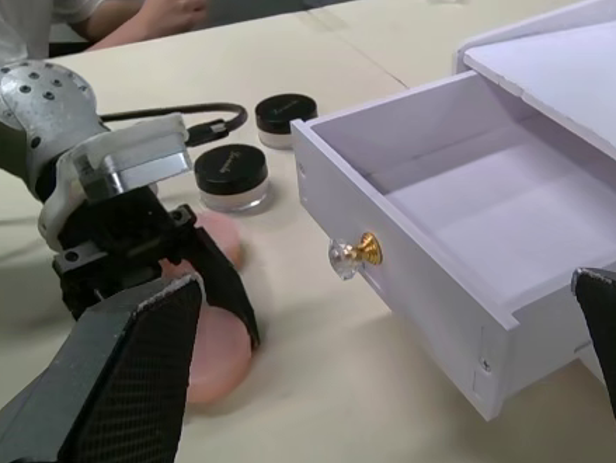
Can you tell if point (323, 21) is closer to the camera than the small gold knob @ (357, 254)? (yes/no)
no

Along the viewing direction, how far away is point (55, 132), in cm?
about 29.6 cm

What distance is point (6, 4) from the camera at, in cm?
about 89.5 cm

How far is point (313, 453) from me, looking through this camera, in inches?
about 9.7 in

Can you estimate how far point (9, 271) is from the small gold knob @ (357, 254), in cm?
about 26.0 cm

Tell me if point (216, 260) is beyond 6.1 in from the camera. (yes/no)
yes

